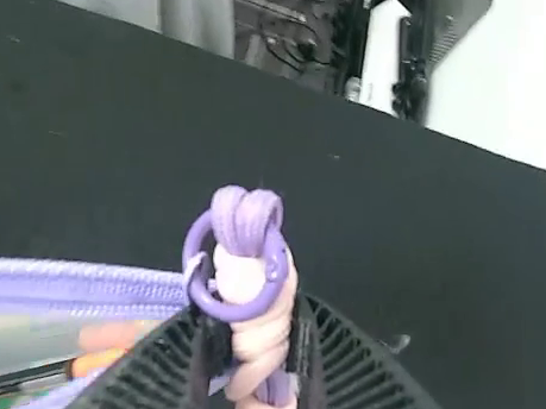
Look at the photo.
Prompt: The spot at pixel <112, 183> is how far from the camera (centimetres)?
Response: Approx. 34.1 centimetres

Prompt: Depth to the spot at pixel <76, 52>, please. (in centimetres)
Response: Approx. 36.7 centimetres

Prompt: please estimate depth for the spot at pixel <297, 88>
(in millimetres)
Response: Approx. 396 millimetres

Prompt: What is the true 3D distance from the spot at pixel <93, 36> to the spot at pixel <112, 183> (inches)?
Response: Approx. 4.2 inches

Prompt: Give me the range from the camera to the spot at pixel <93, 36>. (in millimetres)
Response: Approx. 373 millimetres

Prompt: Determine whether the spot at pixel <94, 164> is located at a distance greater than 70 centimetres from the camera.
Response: No

